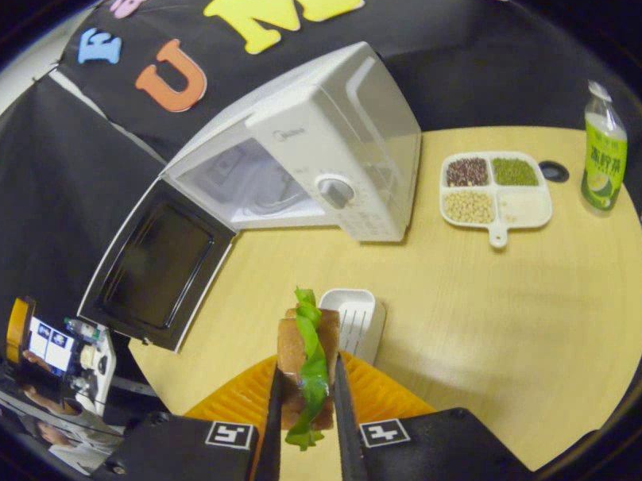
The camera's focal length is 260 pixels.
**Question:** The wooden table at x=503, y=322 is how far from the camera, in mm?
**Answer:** 195

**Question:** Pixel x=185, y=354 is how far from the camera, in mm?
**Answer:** 434

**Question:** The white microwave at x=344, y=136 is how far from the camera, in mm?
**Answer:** 199

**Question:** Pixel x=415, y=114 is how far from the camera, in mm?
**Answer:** 481

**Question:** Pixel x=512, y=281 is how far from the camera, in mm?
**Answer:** 215

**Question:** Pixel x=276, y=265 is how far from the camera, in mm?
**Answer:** 447

